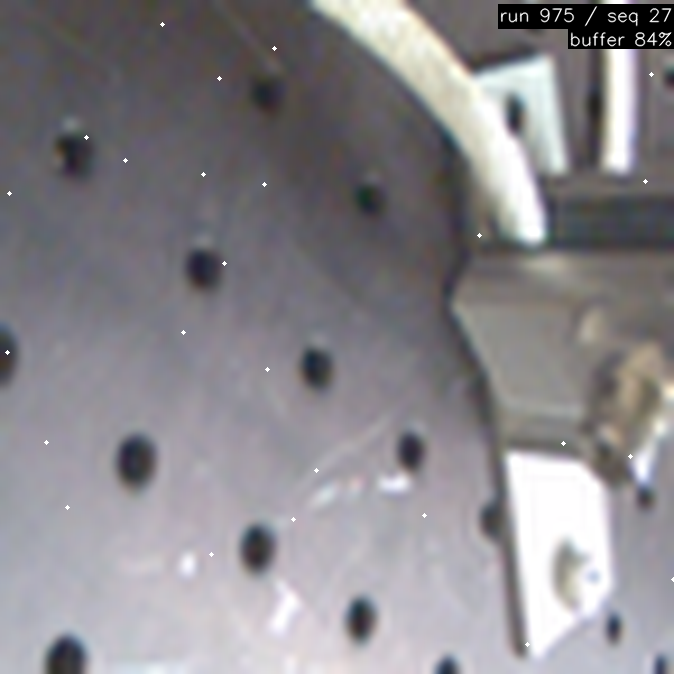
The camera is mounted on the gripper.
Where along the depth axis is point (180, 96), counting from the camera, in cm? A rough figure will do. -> Around 14cm
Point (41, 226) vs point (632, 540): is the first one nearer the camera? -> Yes
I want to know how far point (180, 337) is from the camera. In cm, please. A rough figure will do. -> Around 14cm
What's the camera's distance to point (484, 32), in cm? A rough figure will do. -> Around 18cm
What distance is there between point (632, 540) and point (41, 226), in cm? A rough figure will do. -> Around 15cm
